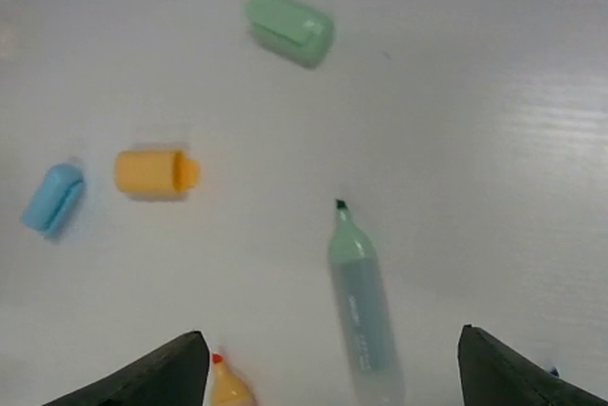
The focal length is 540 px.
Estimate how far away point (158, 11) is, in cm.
30.5
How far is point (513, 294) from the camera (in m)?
0.246
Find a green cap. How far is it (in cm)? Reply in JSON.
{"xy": [289, 29], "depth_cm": 26.4}
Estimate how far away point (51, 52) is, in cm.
33.0
